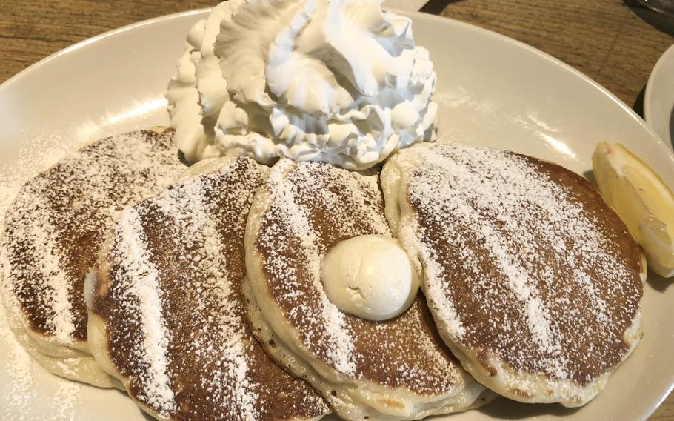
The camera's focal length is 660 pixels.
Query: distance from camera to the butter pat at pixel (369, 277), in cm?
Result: 22.8 cm
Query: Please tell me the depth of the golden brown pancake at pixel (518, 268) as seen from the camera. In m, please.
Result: 0.250 m
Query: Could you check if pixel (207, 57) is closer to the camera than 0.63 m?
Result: yes
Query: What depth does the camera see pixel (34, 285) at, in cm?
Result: 24.8 cm
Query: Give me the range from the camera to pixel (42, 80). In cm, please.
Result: 31.1 cm
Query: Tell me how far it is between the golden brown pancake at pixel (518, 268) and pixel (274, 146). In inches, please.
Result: 4.3 in
